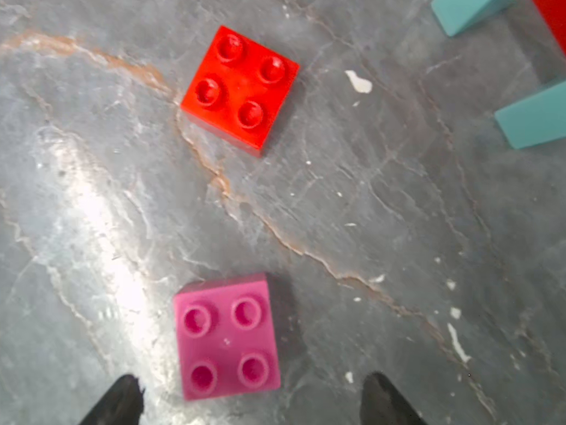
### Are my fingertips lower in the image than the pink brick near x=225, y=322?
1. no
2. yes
2

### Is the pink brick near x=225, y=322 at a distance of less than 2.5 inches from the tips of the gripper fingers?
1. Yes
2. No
1

